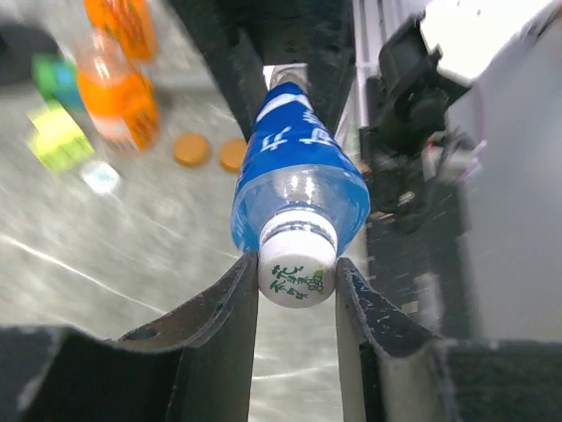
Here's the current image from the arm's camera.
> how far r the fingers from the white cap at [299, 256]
1.8 cm
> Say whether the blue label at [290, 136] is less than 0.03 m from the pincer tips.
no
